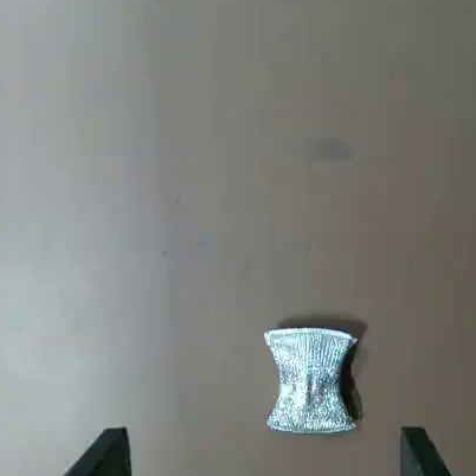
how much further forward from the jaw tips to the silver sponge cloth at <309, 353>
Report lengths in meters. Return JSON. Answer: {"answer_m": 0.304}
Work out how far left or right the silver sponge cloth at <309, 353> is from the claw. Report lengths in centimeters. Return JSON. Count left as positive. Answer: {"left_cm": -2.3}
